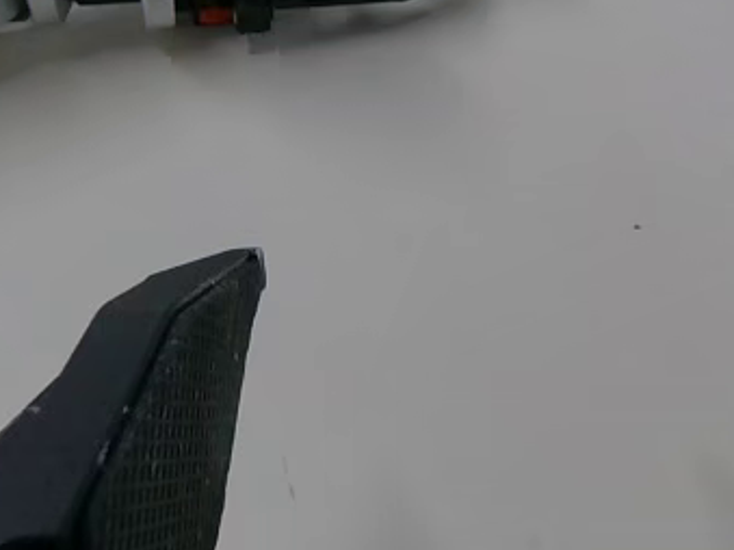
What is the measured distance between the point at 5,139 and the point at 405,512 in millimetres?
181

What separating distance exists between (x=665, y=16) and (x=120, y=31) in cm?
20.5

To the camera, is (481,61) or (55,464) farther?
(481,61)

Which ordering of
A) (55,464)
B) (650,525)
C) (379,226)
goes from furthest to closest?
1. (379,226)
2. (650,525)
3. (55,464)

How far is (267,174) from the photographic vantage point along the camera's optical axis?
267 mm

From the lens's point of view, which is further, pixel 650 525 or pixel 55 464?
pixel 650 525

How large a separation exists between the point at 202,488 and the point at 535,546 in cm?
12.2

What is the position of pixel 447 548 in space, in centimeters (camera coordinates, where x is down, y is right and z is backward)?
(5.9, 1.8, -18.9)

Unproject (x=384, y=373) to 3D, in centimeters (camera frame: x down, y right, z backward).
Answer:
(2.5, 0.5, -22.0)

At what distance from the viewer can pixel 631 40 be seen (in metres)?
0.304

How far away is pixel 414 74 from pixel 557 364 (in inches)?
4.89

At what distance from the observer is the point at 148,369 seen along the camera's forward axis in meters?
0.073

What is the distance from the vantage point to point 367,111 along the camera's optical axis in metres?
0.283

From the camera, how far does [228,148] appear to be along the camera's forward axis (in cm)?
27.5

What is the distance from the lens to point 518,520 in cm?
19.1

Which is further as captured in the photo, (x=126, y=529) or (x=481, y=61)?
(x=481, y=61)

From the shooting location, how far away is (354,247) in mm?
247

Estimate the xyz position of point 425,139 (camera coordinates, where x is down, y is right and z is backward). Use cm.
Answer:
(-4.4, 1.9, -27.4)

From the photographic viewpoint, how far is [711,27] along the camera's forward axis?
0.308 metres

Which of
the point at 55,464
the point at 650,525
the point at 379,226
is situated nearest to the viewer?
the point at 55,464

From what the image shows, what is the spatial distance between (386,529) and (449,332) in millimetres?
55

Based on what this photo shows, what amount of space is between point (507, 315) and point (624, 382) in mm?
35

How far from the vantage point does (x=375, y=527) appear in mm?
193
